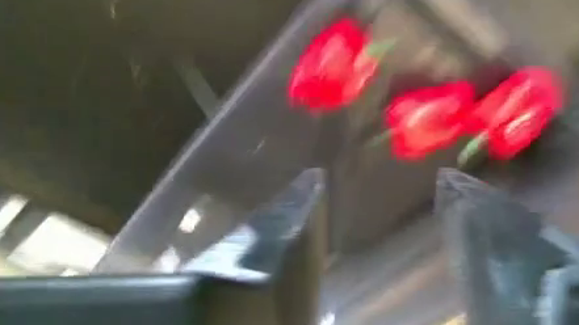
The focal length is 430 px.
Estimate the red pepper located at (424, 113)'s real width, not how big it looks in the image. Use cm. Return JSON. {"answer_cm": 3.7}
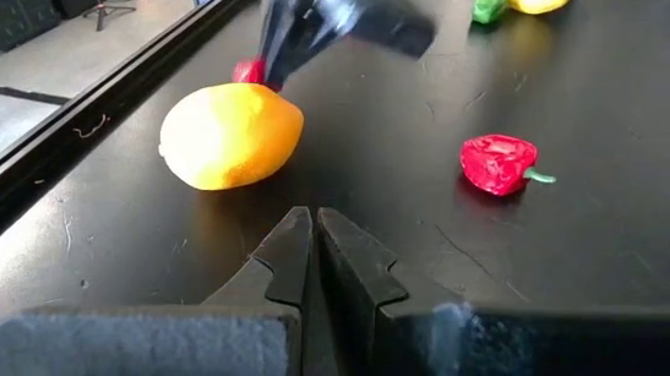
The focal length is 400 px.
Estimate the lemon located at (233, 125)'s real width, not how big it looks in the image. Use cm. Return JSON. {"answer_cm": 7.5}
